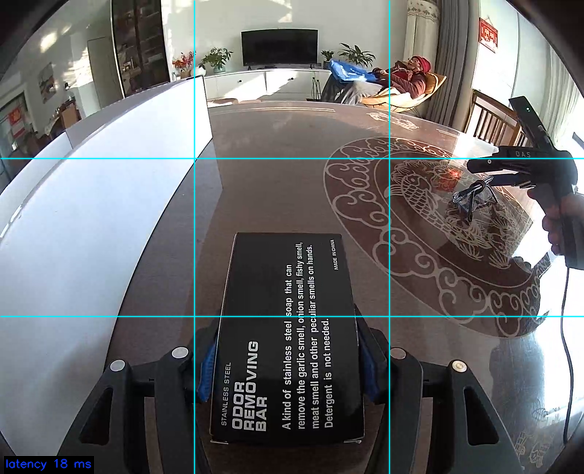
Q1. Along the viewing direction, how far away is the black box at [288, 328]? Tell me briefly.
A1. Depth: 92 mm.

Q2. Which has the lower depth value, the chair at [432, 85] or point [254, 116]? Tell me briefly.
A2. I'd say point [254, 116].

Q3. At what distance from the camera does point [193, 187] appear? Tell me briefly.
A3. That's 238 mm.

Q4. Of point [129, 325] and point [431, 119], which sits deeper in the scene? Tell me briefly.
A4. That's point [431, 119].

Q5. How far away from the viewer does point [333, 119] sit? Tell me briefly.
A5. 386 mm or so.

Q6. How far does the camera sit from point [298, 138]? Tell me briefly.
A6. Looks like 319 mm.

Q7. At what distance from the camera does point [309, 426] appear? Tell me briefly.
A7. Roughly 64 mm from the viewpoint.

